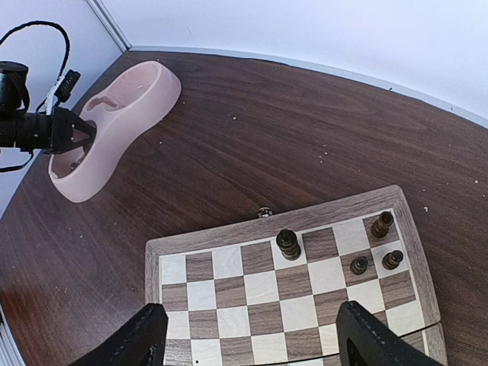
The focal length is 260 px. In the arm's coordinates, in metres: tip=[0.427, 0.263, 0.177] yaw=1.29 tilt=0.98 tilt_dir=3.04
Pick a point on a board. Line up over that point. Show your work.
Board: pixel (245, 305)
Going straight down, the gripper lands at: (292, 319)
Offset right in the picture ≈ -0.043 m
Offset up in the picture ≈ 0.016 m
Picture right, in the arm's axes = (cos(yaw), sin(yaw)) = (cos(1.29), sin(1.29)) = (0.277, 0.961)
Picture up, in the arm's axes = (-sin(yaw), cos(yaw)) = (-0.961, 0.277)
Move = offset right × picture right + offset up × picture up = -0.043 × (0.277, 0.961) + 0.016 × (-0.961, 0.277) = (-0.027, -0.037) m
New position = tip + move = (0.427, 0.263) + (-0.027, -0.037) = (0.400, 0.226) m
Distance to move = √((-0.027)² + (-0.037)²) = 0.046 m
Lined up before the move (within 0.02 m)? 0.046 ≥ 0.02, so no
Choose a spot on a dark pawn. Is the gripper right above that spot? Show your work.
Dark pawn: pixel (287, 242)
Going straight down, the gripper lands at: (292, 319)
Offset right in the picture ≈ 0.005 m
Offset up in the picture ≈ 0.059 m
Picture right, in the arm's axes = (cos(yaw), sin(yaw)) = (cos(1.29), sin(1.29)) = (0.277, 0.961)
Picture up, in the arm's axes = (-sin(yaw), cos(yaw)) = (-0.961, 0.277)
Move = offset right × picture right + offset up × picture up = 0.005 × (0.277, 0.961) + 0.059 × (-0.961, 0.277) = (-0.055, 0.021) m
New position = tip + move = (0.427, 0.263) + (-0.055, 0.021) = (0.372, 0.284) m
Distance to move = √((-0.055)² + 0.021²) = 0.059 m
Lined up (within 0.02 m)? 0.059 ≥ 0.02, so no
